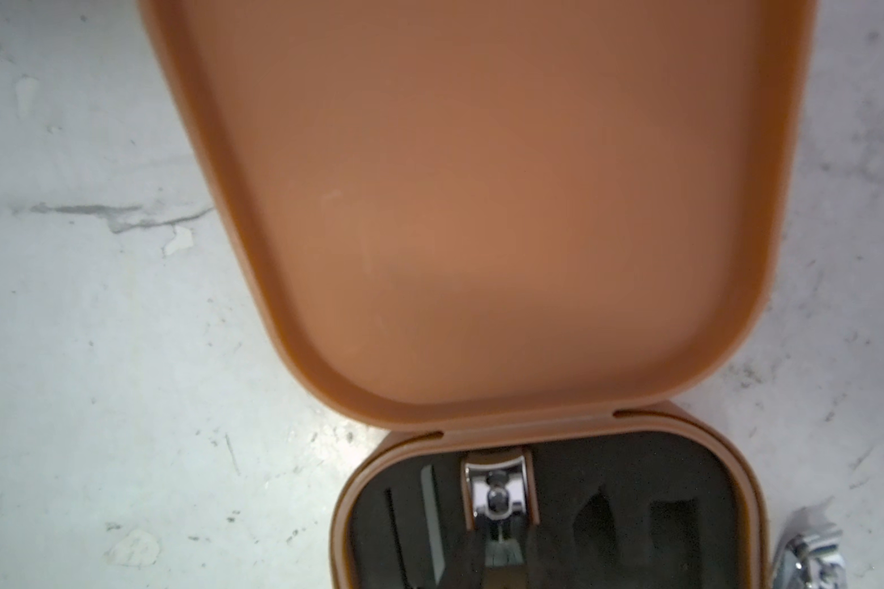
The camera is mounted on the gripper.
> What planar nudge makes the fingers point straight at the bronze-and-silver metal nail clipper at x=499, y=500, in centimeters? Return JSON. Count right and up as positive.
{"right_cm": -0.1, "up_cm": 1.9}
> Where along the depth axis is the bronze-and-silver metal nail clipper at x=499, y=500, counting from the camera, in centimeters? Return JSON.
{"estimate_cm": 8.5}
